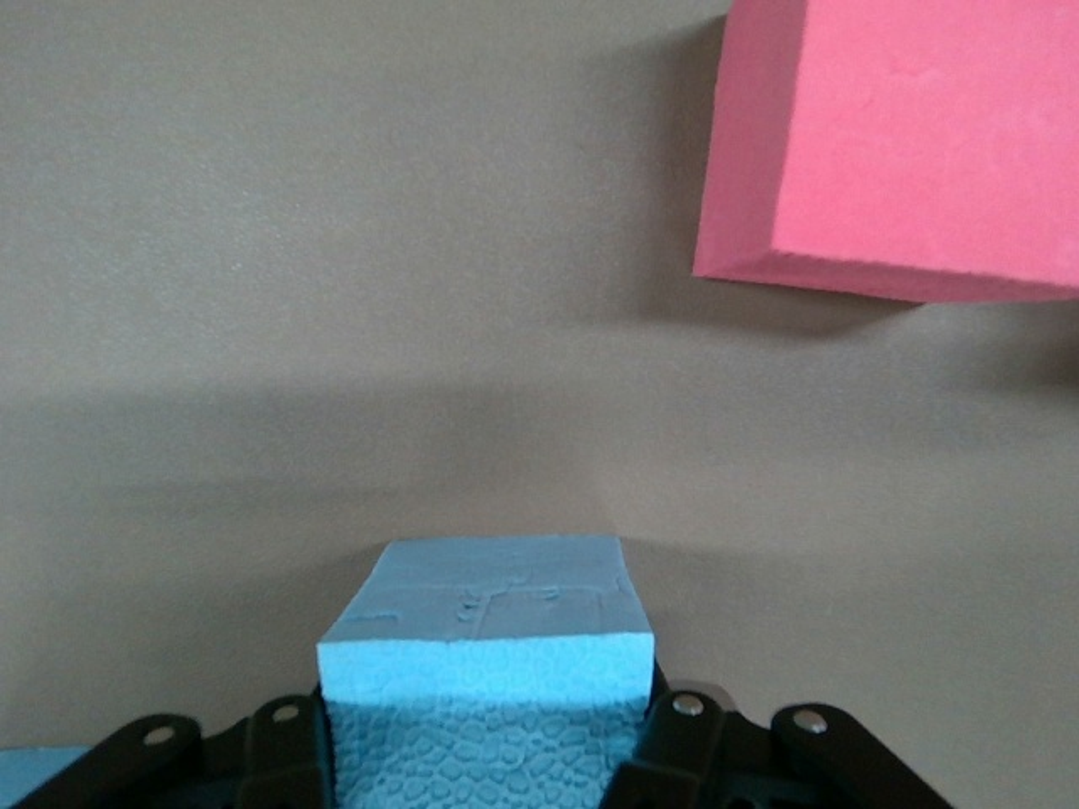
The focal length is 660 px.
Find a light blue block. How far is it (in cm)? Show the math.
Location: (484, 666)
Edge pixels: (321, 672), (651, 672)
Size in the image = 651 - 321 = 330 px
Real size ≈ 5.6 cm
Distance = focal length · real size / size in the image = 660 · 5.6 / 330 = 11.2 cm
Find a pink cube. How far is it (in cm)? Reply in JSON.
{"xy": [894, 159], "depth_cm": 9.7}
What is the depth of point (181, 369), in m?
0.165
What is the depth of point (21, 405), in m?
0.167
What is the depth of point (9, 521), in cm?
17.2
